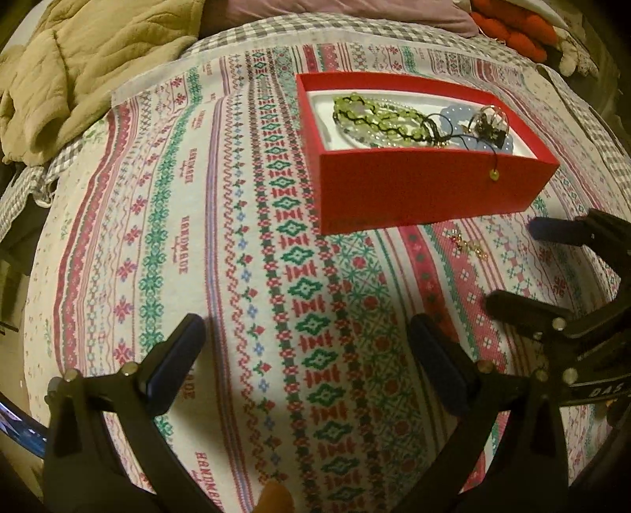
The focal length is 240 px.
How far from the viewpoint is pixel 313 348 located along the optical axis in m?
0.11

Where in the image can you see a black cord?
(492, 173)

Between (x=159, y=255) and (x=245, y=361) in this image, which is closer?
(x=245, y=361)

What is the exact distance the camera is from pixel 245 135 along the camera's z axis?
180 mm

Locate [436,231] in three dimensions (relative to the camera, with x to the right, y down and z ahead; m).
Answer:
(0.081, -0.011, 0.135)

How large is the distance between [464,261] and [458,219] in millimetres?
29

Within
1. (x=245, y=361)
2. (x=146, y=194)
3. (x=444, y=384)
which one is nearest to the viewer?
(x=444, y=384)

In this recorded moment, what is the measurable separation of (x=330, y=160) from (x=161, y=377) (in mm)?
101

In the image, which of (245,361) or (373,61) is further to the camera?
(373,61)

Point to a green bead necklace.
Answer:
[375, 115]

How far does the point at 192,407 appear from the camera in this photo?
0.09 meters

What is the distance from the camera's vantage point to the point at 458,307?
113mm

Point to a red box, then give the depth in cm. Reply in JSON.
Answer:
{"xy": [426, 189], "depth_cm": 10.9}

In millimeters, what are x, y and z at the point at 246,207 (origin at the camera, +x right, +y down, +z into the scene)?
(-36, -25, 144)

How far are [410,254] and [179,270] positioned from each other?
13.4 centimetres

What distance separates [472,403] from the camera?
0.05 metres

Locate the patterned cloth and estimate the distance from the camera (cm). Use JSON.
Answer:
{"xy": [236, 257], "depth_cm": 13.0}

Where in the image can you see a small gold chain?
(469, 245)

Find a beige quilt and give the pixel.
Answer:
(86, 63)

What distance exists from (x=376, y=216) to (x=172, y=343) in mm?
115

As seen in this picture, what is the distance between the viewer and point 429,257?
127mm

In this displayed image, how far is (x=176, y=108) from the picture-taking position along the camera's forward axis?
25.0 centimetres

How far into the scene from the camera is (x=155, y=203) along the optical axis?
0.507 ft
